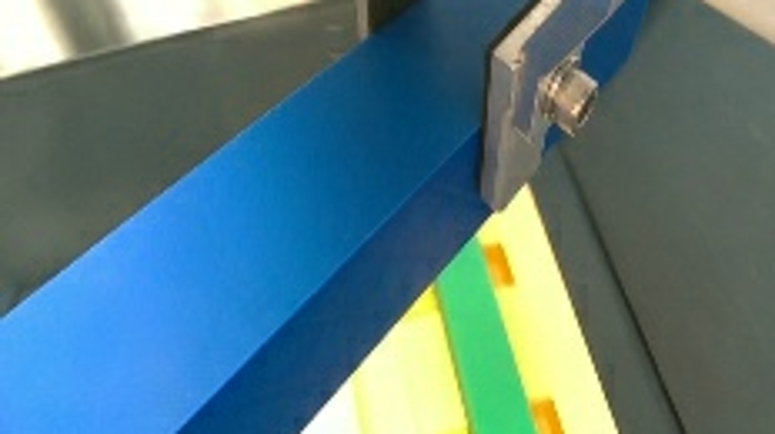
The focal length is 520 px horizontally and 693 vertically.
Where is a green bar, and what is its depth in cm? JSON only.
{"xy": [506, 422], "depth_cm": 33.5}
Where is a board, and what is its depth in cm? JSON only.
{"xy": [576, 405], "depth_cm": 36.6}
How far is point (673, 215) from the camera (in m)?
0.43
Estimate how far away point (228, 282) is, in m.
0.10
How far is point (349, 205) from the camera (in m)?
0.11
